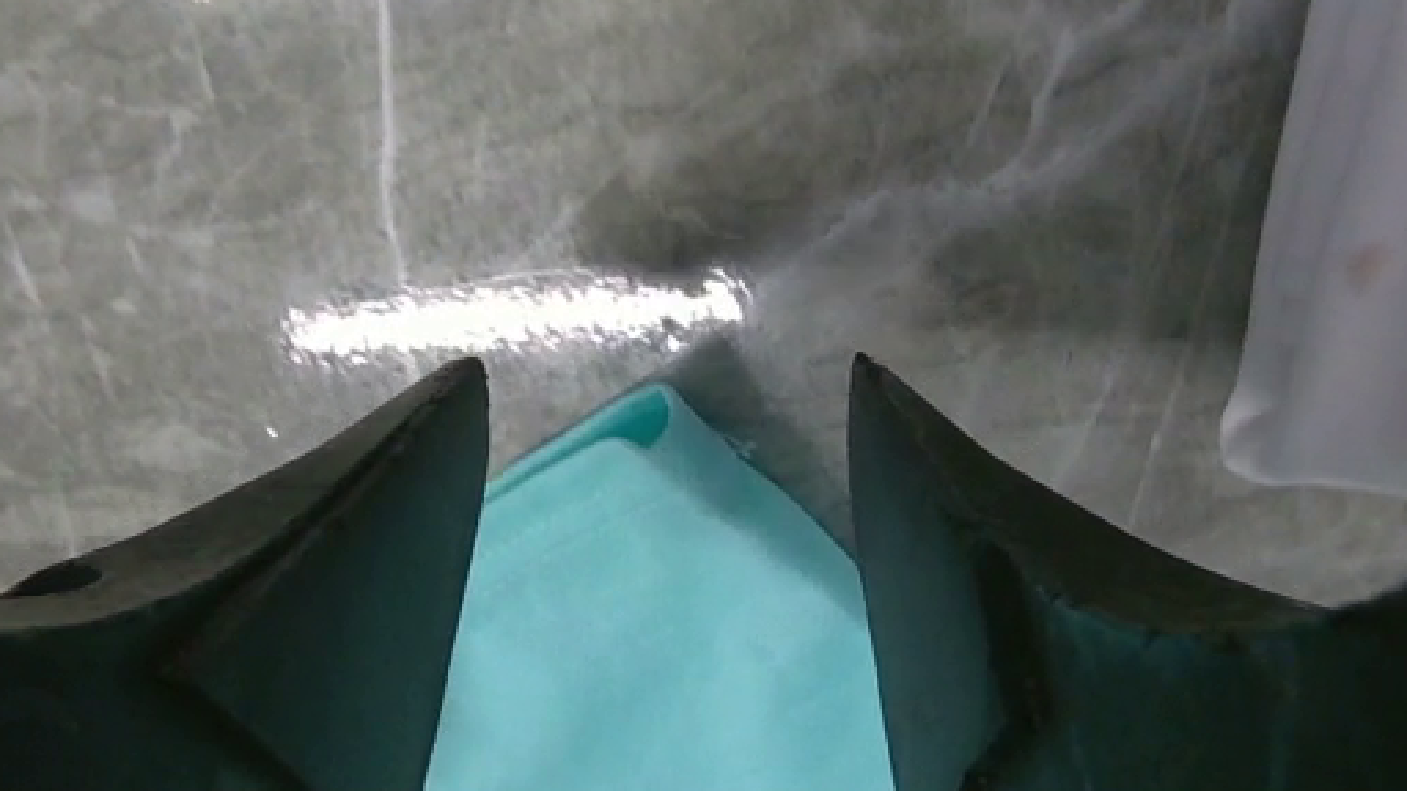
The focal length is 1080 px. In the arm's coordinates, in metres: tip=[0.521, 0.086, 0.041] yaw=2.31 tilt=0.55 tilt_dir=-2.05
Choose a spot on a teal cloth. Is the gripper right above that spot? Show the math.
Teal cloth: at (663, 742)
Where the gripper would land: (699, 320)
Gap right in the image ≈ -0.007 m
Gap up in the image ≈ -0.091 m
Image right, in the arm's axes = (cos(yaw), sin(yaw)) = (cos(2.31), sin(2.31)) = (-0.674, 0.739)
Image up, in the arm's axes = (-sin(yaw), cos(yaw)) = (-0.739, -0.674)
Move = gap right * image right + gap up * image up = -0.007 * (-0.674, 0.739) + (-0.091) * (-0.739, -0.674) = (0.072, 0.056) m
Target = tip + move = (0.521, 0.086) + (0.072, 0.056) = (0.593, 0.142) m
Distance to move = sqrt(0.072^2 + 0.056^2) = 0.091 m
Lined up (within 0.02 m)? 0.091 >= 0.02, so no
